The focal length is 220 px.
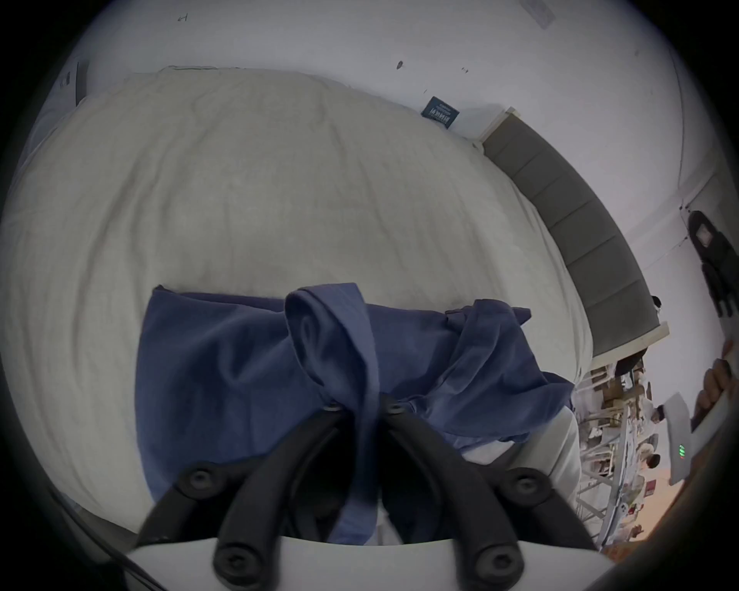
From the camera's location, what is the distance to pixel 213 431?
0.10m

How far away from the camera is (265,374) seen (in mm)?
126

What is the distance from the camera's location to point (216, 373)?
0.375 ft

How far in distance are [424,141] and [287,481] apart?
0.67 meters

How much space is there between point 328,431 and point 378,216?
0.782 feet

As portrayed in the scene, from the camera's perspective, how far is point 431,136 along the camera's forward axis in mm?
559

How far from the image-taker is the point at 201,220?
15.3 centimetres

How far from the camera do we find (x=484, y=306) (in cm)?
18.8

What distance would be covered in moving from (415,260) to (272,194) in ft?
0.58

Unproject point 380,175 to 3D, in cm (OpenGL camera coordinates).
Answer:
(1.7, 18.4, -29.9)

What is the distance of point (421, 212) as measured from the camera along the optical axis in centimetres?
30.3

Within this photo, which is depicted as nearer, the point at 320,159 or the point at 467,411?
the point at 467,411

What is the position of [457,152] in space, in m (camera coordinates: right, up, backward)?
(0.289, 0.477, -0.587)

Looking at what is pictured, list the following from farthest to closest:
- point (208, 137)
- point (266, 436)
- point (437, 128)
point (437, 128) → point (208, 137) → point (266, 436)

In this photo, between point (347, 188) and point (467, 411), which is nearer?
point (467, 411)

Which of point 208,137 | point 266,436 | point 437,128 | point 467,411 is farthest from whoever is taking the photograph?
point 437,128

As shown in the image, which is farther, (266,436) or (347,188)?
(347,188)

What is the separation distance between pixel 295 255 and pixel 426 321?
13.3 cm

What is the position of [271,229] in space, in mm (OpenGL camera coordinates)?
(-91, 62, -184)

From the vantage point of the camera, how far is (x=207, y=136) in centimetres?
18.6

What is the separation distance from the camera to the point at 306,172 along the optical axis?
9.14 inches

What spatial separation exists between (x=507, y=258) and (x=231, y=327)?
46.8cm

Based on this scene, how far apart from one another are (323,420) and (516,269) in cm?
46.9
